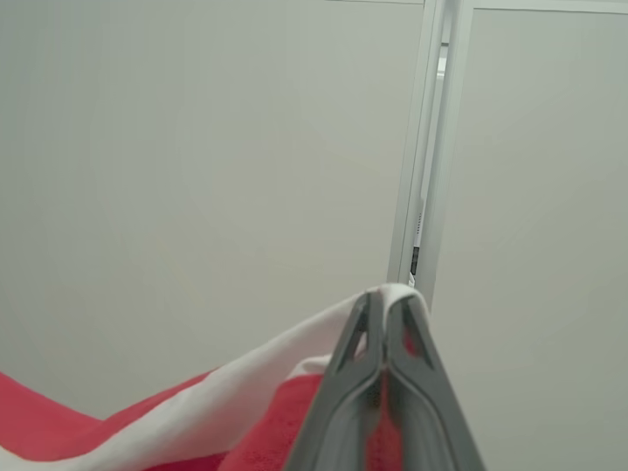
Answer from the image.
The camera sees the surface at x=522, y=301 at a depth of 597 mm.
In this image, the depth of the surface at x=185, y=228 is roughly 780 mm.
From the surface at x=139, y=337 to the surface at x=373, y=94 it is 571 mm.
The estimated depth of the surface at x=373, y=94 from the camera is 700 mm.
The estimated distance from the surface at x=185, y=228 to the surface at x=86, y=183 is 218 mm.
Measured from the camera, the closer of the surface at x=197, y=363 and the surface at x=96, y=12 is the surface at x=197, y=363.
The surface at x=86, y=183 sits 850 mm from the camera.
